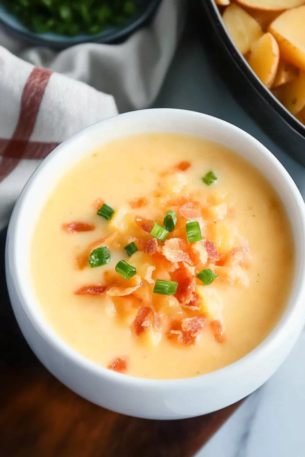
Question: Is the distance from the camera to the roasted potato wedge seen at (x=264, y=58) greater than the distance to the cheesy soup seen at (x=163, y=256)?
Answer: Yep

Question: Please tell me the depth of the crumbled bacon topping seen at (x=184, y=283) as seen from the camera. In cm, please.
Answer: 30.9 cm

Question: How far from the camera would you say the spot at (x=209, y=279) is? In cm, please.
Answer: 30.9 cm

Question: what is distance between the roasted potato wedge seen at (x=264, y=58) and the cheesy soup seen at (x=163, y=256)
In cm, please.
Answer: 16.3 cm

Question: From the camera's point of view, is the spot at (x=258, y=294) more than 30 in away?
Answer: Nope

